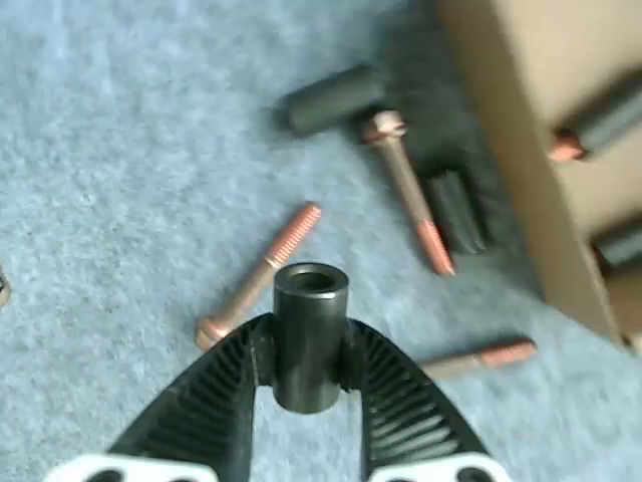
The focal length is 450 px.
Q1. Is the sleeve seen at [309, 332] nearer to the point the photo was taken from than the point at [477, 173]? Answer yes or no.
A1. yes

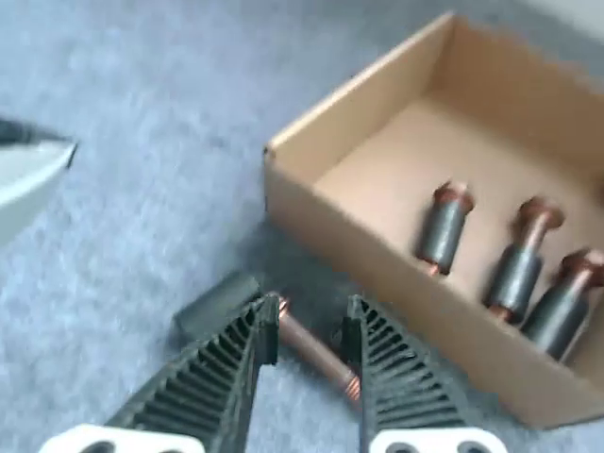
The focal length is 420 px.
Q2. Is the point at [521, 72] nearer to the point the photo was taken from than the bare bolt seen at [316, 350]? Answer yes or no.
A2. no

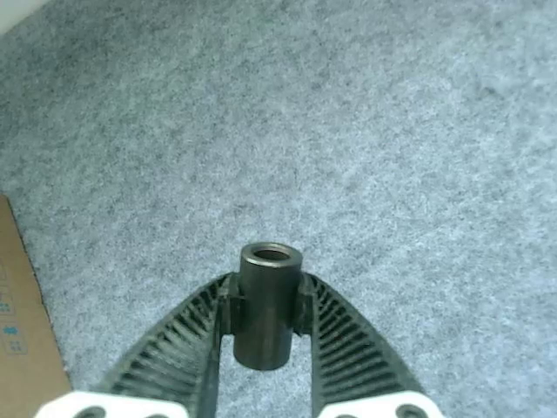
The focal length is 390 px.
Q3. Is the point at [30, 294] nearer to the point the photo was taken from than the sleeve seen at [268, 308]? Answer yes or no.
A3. no

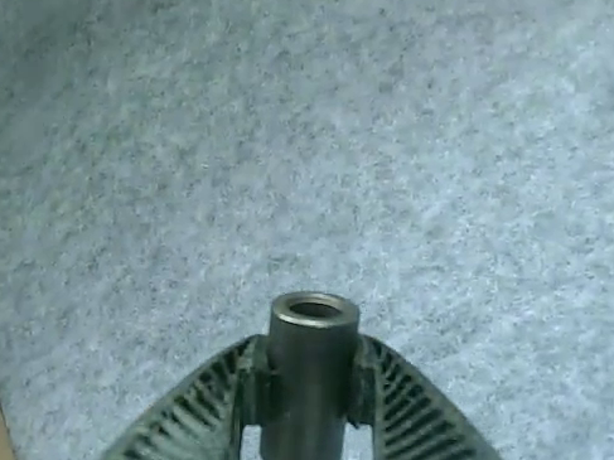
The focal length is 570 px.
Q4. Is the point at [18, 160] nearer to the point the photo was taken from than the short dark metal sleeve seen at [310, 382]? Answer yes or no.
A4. no

